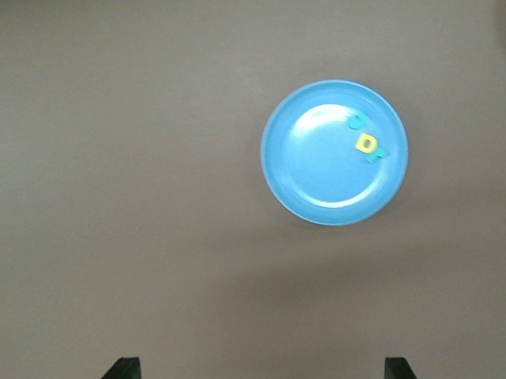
the blue plate measured width - 7.8 inches
the blue plate distance to camera - 22.7 inches
